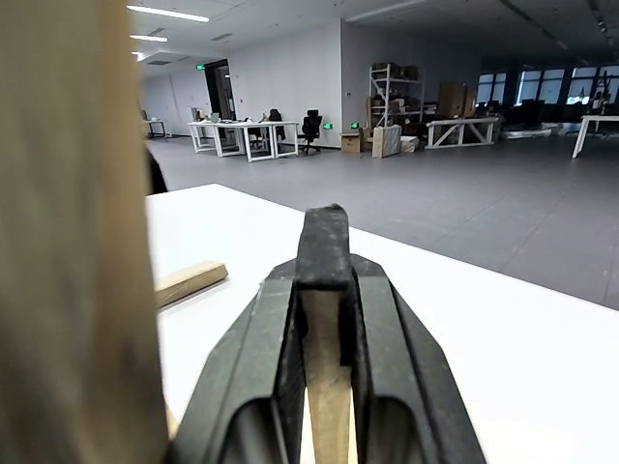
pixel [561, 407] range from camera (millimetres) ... 206
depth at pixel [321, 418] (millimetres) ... 91
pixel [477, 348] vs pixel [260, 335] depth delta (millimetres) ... 199
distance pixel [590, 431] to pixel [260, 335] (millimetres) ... 252
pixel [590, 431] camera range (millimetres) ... 188
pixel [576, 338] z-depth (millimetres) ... 263
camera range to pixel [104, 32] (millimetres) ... 34
